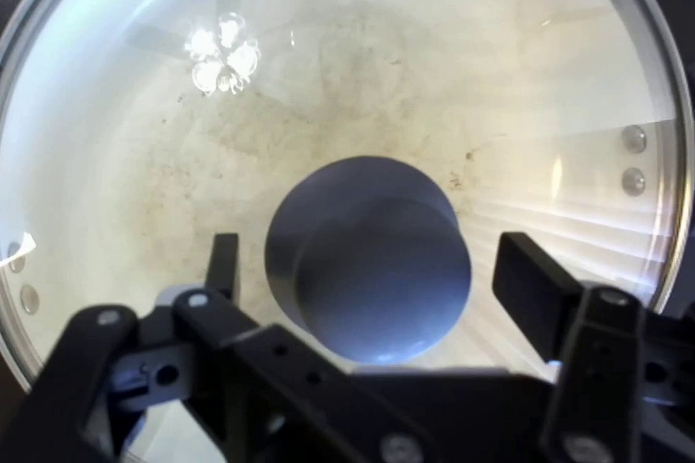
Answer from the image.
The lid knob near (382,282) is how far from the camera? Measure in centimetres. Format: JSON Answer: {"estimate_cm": 15.4}
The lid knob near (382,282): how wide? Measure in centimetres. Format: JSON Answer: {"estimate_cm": 6.5}
